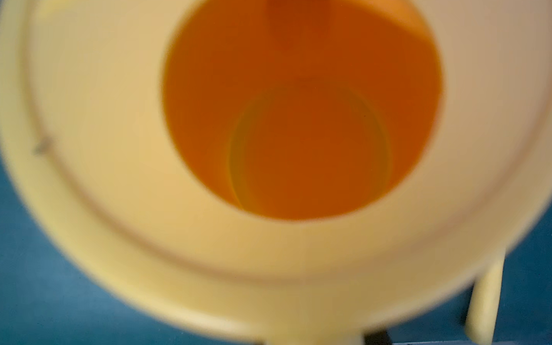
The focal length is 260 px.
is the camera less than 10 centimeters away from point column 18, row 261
No.
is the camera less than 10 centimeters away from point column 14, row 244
No.
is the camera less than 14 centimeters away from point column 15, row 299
No.
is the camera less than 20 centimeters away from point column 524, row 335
No.
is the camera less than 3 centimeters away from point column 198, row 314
No.
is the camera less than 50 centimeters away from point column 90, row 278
Yes.
